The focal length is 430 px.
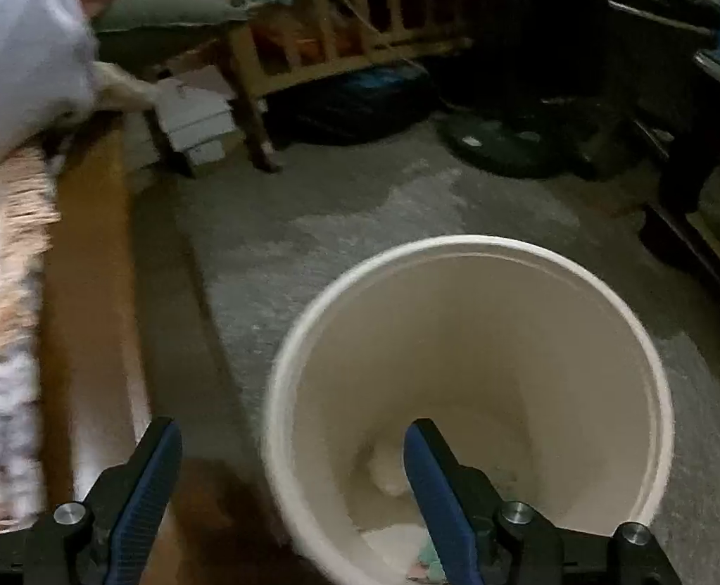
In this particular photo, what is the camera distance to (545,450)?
1.280 feet

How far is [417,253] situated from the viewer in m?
0.316

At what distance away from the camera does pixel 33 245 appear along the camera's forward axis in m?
0.234

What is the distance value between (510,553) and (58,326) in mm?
237

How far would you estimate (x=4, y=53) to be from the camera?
22.5cm

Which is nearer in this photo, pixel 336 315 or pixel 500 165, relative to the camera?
pixel 336 315

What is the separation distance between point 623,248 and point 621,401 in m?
0.650

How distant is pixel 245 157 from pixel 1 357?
38.56 inches

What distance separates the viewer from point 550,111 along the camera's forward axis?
3.329 ft

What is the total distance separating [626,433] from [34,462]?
347mm

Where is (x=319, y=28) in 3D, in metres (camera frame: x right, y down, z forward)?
(-0.066, -0.587, 0.834)

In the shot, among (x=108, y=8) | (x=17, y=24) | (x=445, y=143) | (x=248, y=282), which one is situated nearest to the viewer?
(x=17, y=24)

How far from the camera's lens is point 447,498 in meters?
0.085

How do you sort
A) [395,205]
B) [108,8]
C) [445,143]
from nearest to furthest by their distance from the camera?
[108,8]
[395,205]
[445,143]

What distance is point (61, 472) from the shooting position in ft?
0.464

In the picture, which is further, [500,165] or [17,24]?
[500,165]

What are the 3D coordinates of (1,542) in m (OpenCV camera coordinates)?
(-0.068, 0.049, 0.052)

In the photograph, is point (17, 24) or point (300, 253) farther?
point (300, 253)

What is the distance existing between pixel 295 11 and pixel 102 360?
0.884m

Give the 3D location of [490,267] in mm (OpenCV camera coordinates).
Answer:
(101, -20, 323)

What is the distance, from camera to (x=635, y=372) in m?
0.251

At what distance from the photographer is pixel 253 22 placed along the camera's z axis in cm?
78.6

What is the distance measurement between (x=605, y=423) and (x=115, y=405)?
0.327m
